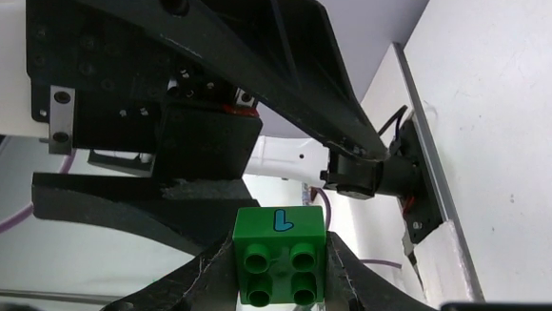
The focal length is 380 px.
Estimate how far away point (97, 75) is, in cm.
14.3
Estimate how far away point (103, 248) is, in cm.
248.7
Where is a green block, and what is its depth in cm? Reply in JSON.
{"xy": [279, 241], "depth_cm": 12.5}
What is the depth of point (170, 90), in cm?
16.7
